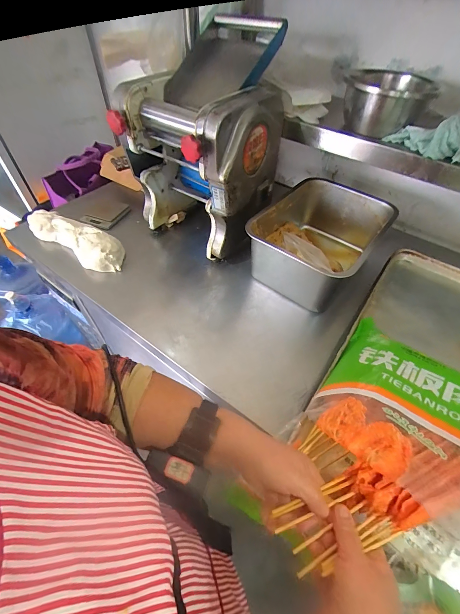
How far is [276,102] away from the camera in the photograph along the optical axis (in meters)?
0.670

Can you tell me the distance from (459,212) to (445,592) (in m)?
0.903

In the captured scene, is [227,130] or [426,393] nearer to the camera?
[426,393]

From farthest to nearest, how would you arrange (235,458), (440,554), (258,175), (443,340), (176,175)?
(176,175)
(258,175)
(443,340)
(440,554)
(235,458)

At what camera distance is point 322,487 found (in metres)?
0.319

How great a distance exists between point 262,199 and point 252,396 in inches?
21.54

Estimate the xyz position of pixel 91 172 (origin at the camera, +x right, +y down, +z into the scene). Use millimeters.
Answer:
(-510, -495, 1018)

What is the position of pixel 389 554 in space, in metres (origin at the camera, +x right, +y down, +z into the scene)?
(0.170, 0.264, 0.294)

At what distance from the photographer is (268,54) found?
609 millimetres

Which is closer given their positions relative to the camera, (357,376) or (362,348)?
(357,376)

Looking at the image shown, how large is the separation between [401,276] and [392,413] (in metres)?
0.403

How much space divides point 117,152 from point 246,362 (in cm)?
81.0

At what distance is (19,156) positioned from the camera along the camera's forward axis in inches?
42.13

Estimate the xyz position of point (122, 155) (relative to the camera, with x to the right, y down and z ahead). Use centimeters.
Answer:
(-35.0, -49.5, 90.2)

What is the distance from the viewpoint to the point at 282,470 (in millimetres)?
290

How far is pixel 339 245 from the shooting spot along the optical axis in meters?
0.849

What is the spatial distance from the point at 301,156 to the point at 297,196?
0.293 meters

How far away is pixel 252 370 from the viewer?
57.5cm

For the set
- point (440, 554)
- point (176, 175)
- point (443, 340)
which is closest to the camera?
point (440, 554)

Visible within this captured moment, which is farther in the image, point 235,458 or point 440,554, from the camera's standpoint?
point 440,554

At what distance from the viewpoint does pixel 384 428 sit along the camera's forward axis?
0.332 metres

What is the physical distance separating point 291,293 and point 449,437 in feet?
1.310

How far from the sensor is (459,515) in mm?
347
